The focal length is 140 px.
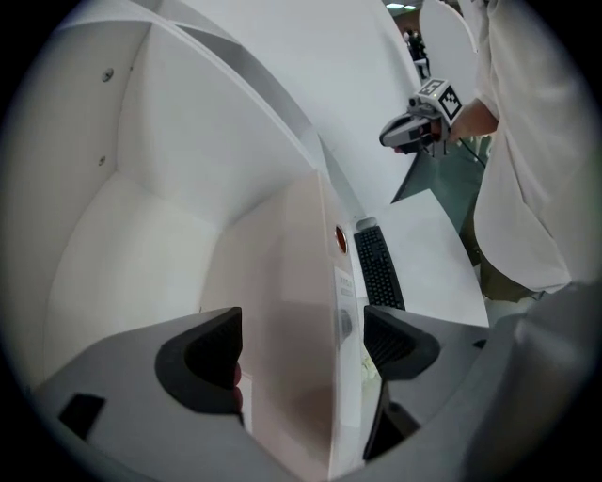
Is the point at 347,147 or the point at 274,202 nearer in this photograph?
the point at 274,202

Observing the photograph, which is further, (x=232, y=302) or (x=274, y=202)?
(x=274, y=202)

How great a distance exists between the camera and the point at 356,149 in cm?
74.4

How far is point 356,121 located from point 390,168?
55.1 cm

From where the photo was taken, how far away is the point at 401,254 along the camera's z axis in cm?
54.2

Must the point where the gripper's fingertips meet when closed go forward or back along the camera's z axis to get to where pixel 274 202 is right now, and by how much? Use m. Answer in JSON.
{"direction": "forward", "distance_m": 0.066}

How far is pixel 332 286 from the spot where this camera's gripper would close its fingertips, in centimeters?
3.3

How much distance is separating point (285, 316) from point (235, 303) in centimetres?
8.1

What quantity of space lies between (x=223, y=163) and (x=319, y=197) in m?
0.137

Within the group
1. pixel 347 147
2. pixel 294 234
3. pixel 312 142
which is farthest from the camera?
pixel 347 147

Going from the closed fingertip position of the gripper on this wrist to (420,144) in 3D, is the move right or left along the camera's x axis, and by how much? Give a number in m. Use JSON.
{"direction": "right", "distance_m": 0.252}

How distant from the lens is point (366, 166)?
0.860 metres

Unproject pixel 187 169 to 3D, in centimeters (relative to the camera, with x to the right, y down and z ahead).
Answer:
(-16.2, -9.8, 15.7)

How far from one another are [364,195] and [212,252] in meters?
1.080

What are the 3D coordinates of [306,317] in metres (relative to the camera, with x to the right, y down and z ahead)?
(0.003, 0.054, 0.089)

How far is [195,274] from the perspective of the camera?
0.215m

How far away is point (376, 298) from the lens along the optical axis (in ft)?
1.687

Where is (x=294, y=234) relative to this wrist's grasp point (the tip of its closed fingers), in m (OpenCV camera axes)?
(-0.015, -0.057, 0.019)

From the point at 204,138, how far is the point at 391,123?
353mm

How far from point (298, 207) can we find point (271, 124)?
98mm

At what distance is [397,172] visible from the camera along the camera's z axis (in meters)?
1.073

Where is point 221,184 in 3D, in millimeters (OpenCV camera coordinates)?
(-120, -81, 187)

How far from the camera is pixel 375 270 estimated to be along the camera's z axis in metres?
0.566

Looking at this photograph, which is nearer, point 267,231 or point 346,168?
point 267,231

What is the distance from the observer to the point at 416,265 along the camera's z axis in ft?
1.606

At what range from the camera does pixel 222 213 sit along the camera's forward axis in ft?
0.780

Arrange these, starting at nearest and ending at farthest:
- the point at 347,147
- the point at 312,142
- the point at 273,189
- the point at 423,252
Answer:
the point at 273,189, the point at 312,142, the point at 423,252, the point at 347,147
